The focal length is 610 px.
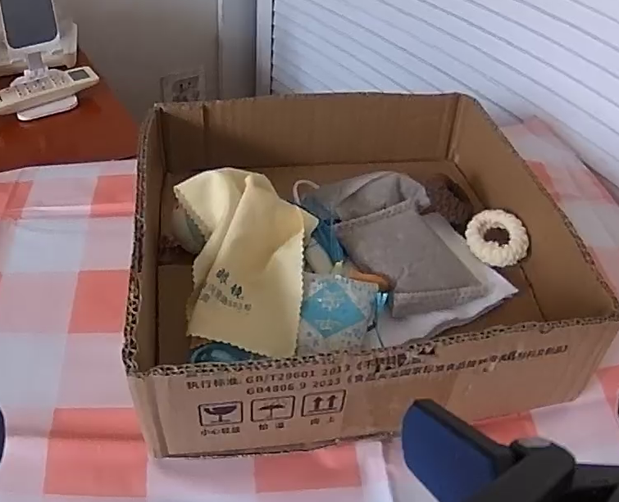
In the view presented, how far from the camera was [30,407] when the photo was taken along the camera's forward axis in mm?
314

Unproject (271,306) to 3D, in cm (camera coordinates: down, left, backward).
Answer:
(3.1, 2.1, -34.1)

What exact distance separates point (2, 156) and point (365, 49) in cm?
50.5

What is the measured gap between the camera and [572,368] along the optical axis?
1.021 ft

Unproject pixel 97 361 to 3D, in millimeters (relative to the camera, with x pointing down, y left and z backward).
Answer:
(67, 126, -346)

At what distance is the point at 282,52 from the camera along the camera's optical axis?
1013 mm

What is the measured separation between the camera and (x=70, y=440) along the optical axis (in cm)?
30.3

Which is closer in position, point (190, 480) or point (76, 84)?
point (190, 480)

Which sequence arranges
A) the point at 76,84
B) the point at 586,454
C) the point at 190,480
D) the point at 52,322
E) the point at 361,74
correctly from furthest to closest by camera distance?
1. the point at 361,74
2. the point at 76,84
3. the point at 52,322
4. the point at 586,454
5. the point at 190,480

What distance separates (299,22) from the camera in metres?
0.934

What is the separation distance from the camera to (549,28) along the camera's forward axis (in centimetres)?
55.7

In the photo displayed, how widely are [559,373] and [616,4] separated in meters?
0.366

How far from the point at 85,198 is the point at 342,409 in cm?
27.7

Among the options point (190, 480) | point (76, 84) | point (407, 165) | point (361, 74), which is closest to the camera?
point (190, 480)

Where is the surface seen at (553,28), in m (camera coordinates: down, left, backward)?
(-0.220, -0.253, -0.553)

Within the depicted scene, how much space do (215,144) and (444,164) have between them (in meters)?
0.194

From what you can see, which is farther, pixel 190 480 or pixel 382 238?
pixel 382 238

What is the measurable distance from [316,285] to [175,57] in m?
0.812

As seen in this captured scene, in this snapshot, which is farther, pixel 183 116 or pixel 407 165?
pixel 407 165

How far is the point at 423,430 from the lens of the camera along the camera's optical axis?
0.414ft

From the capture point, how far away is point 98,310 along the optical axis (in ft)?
1.234

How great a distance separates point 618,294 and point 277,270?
0.264 meters

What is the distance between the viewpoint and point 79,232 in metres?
0.429
